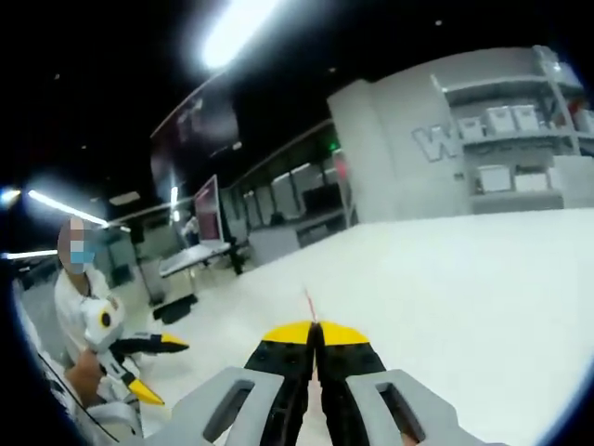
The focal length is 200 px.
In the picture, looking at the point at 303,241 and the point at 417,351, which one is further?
the point at 303,241

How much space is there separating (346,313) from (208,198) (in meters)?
0.627

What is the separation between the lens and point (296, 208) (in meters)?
4.121

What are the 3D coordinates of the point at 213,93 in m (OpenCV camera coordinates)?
(-0.340, -0.486, 0.517)

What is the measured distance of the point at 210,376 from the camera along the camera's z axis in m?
0.206

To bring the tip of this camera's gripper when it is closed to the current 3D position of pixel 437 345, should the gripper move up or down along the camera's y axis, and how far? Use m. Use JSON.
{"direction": "down", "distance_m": 0.094}

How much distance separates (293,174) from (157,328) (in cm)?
392.4

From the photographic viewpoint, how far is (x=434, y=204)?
239.1 cm

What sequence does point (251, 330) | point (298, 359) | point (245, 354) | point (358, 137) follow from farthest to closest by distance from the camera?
point (358, 137)
point (251, 330)
point (245, 354)
point (298, 359)

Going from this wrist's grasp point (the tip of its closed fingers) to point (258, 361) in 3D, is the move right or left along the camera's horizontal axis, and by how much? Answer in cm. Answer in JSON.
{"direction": "left", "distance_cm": 3.1}

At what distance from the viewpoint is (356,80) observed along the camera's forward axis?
2503 millimetres

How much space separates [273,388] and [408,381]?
0.045 meters

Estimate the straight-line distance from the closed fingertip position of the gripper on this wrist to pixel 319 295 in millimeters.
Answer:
319

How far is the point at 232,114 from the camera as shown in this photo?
517 mm

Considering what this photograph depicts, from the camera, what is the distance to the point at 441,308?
0.251 m

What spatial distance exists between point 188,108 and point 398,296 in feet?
3.019

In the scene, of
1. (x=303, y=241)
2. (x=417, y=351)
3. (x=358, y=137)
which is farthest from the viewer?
(x=358, y=137)

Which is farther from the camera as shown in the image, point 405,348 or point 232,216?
point 232,216

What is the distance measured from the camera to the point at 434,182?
235.8 centimetres

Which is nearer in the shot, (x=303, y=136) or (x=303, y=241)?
(x=303, y=241)

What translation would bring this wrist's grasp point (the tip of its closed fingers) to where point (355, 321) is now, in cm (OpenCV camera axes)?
(6.5, 9.9, 17.1)

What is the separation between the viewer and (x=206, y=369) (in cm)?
22.2

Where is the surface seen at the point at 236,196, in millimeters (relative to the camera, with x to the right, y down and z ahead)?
(-1816, -827, 4633)

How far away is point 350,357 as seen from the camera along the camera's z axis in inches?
2.65

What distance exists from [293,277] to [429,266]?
0.386 metres

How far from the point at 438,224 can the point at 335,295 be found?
0.640m

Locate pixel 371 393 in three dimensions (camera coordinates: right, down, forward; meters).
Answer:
(0.020, 0.051, 0.044)
